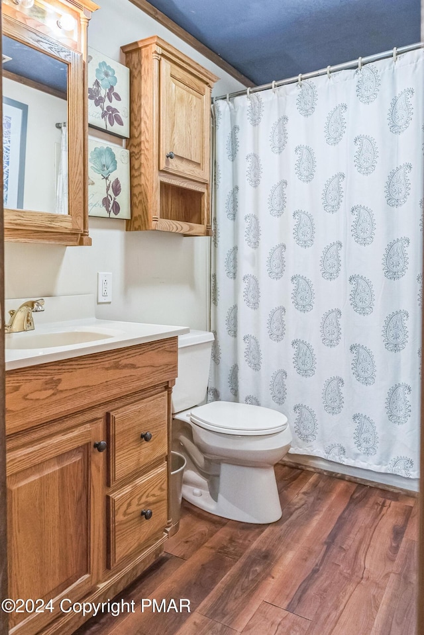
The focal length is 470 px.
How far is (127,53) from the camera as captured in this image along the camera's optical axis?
201 centimetres

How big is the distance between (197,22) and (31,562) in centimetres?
233

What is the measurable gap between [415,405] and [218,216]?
1.43 m

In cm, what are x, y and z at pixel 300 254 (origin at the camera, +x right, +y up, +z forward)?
(46, 32, 240)

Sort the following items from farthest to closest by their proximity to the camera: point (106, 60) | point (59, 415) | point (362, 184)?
point (362, 184) > point (106, 60) > point (59, 415)

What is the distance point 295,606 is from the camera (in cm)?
147

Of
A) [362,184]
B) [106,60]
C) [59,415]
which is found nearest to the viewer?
[59,415]

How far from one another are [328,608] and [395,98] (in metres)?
2.08

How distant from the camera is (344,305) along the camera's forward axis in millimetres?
2293

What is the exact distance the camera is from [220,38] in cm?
238

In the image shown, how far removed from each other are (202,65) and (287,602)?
2471 millimetres

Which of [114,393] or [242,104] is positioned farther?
[242,104]

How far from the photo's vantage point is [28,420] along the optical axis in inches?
44.8

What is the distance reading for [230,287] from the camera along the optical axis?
2.67 m

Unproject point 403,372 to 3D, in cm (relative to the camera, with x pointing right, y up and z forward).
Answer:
(89, -26, 217)

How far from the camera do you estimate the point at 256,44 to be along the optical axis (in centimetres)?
242

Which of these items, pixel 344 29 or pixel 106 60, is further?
pixel 344 29

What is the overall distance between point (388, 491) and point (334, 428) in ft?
1.25

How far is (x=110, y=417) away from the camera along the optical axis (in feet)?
4.55

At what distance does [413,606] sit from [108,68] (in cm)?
224

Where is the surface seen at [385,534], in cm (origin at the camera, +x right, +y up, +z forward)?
(70, -88, 189)

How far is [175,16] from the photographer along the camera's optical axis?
220cm
